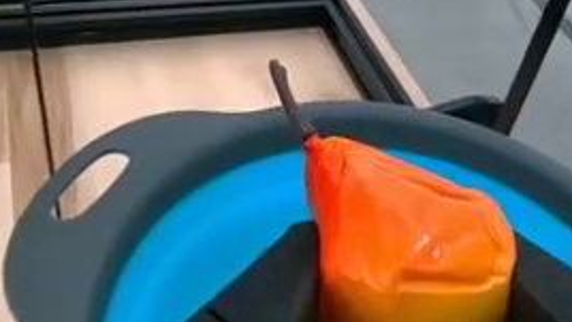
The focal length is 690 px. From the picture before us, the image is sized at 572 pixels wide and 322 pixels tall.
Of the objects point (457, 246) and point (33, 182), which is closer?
point (457, 246)

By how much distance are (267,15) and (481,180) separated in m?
0.288

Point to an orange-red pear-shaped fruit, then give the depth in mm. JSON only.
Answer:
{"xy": [404, 259], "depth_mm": 83}

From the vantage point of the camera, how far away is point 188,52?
0.494 m

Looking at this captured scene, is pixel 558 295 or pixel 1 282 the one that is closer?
pixel 558 295

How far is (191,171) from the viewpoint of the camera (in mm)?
242

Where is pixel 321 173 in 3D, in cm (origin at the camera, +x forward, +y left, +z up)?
(9.9, -0.5, -0.2)

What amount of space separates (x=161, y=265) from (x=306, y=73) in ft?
0.916

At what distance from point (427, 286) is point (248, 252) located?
0.190 meters

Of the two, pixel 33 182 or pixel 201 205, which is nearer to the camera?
pixel 201 205

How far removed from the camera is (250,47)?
1.661 ft

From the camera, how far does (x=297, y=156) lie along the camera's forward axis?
0.882 ft

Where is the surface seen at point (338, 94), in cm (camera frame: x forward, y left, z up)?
(47.8, -3.7, 4.6)

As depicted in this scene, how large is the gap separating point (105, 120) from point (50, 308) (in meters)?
0.254

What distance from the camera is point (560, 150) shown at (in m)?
1.779

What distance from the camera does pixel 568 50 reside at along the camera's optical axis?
83.92 inches

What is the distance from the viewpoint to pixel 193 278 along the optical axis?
0.251 m

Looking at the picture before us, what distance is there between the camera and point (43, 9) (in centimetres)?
48.1
